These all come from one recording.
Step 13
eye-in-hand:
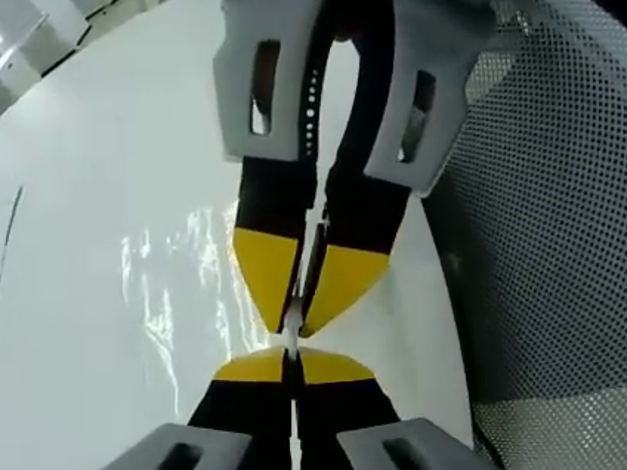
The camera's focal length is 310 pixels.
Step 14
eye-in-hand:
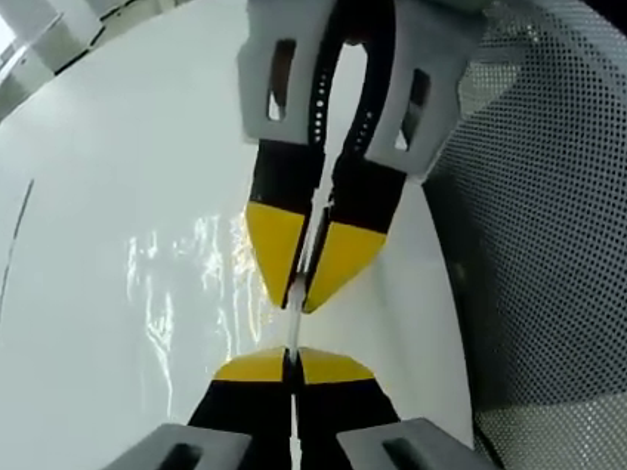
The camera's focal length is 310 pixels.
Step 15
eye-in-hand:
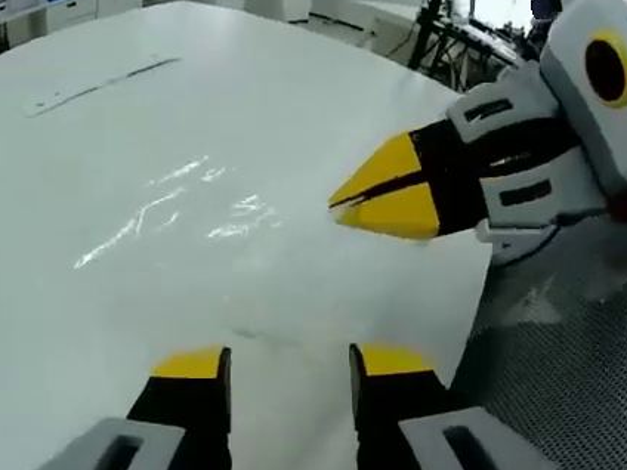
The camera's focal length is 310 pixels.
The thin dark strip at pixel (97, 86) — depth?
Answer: 38.2 cm
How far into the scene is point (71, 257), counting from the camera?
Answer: 20.3 cm
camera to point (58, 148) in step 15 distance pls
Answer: 27.5 cm
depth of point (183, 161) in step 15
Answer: 30.3 cm
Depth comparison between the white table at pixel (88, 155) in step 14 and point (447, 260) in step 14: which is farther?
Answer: the white table at pixel (88, 155) in step 14
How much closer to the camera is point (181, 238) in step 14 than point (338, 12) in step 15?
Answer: 400.4 cm
